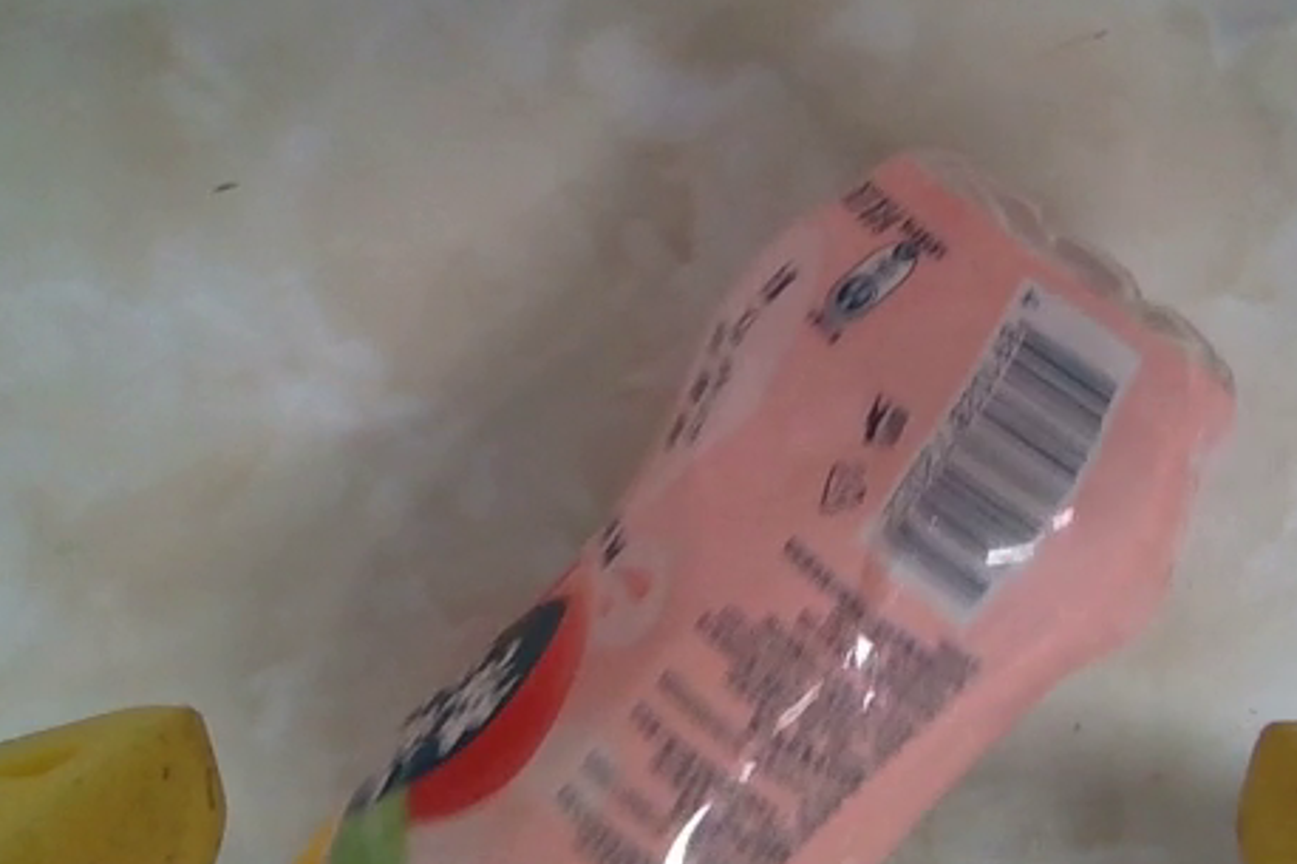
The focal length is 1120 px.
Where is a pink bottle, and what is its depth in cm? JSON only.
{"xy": [882, 616], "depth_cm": 13.1}
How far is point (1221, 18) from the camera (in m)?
0.18
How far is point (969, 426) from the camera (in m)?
0.12
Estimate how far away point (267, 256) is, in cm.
20.0
